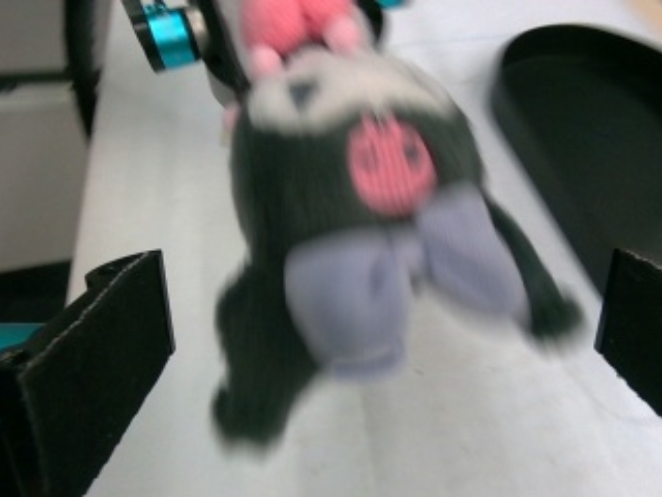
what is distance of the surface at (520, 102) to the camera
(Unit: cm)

35.4 centimetres.

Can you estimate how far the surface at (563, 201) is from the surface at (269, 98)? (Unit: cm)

23.0 centimetres.

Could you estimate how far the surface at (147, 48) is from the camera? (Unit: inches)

5.0 inches.

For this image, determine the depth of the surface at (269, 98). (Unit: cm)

10.7 centimetres.

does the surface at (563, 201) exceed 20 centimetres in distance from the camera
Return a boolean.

True

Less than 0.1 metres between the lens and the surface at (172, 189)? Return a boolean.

False

